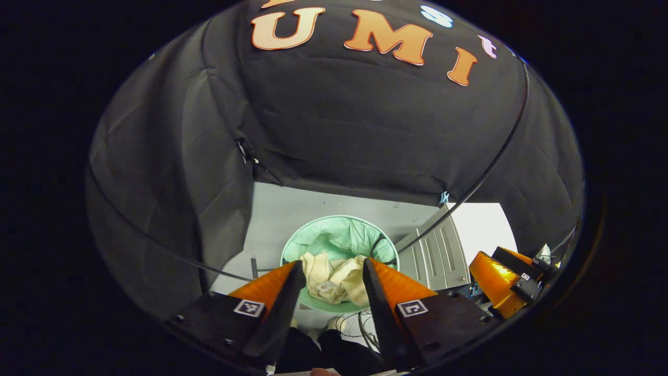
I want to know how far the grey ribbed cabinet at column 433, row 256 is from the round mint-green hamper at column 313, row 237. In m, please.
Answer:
It comes to 0.53 m.
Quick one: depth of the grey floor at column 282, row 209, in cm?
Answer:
120 cm from the camera.
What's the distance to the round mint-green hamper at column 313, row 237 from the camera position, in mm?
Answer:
Roughly 636 mm from the viewpoint.
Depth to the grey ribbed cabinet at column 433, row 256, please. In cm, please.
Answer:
It's 58 cm away.
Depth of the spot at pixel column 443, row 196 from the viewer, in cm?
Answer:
The depth is 118 cm.
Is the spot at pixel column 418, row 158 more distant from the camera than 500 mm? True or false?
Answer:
True
